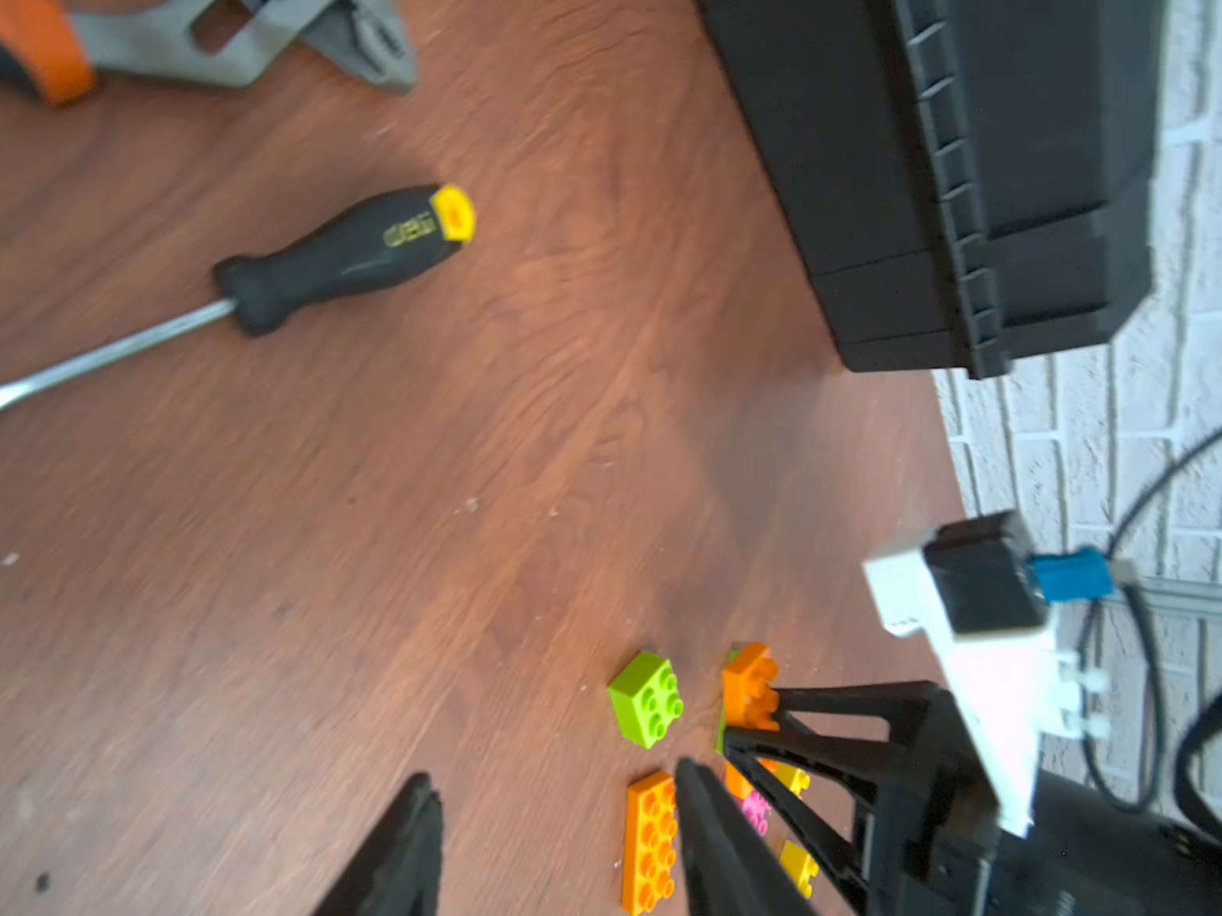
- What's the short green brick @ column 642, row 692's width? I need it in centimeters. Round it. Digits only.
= 4
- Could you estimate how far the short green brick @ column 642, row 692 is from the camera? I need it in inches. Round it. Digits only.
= 11
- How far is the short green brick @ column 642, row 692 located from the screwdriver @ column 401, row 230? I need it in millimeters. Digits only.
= 226
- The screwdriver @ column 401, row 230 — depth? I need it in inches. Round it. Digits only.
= 7
